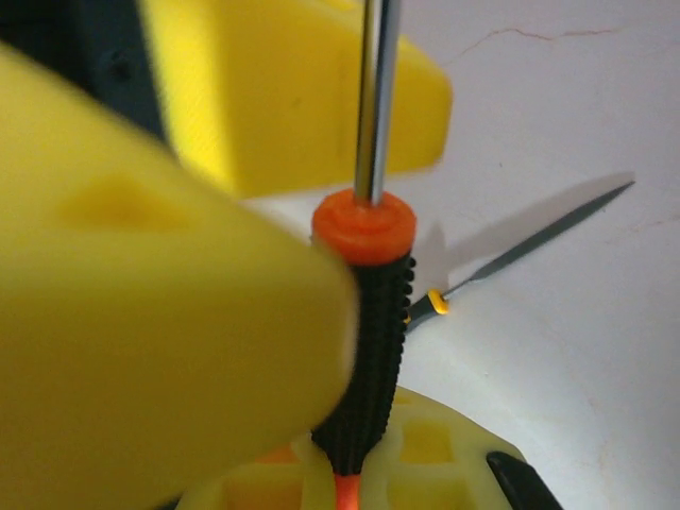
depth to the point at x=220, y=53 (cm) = 7
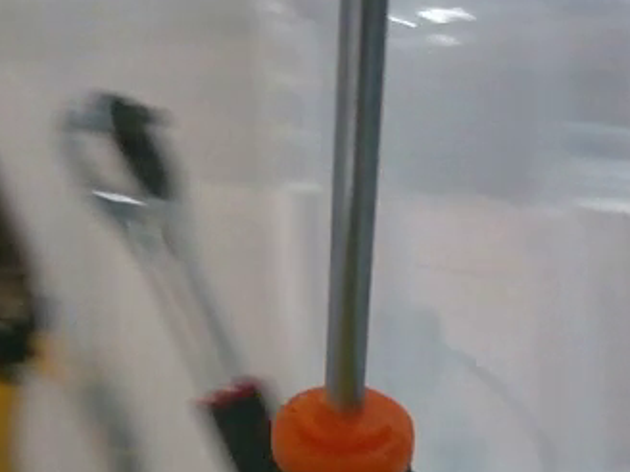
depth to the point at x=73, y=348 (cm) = 28
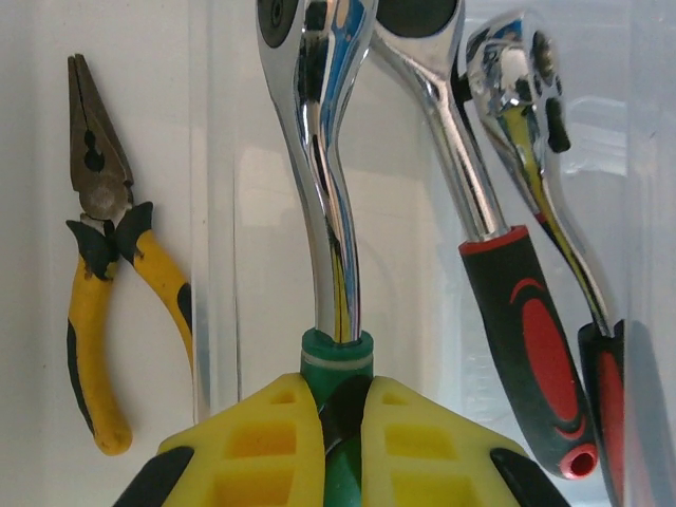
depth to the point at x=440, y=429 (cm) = 7
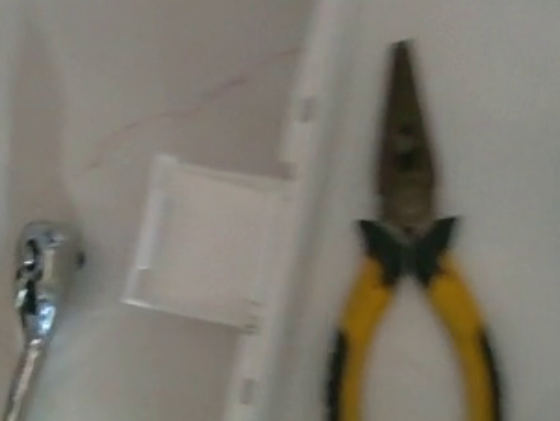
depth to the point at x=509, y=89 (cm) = 28
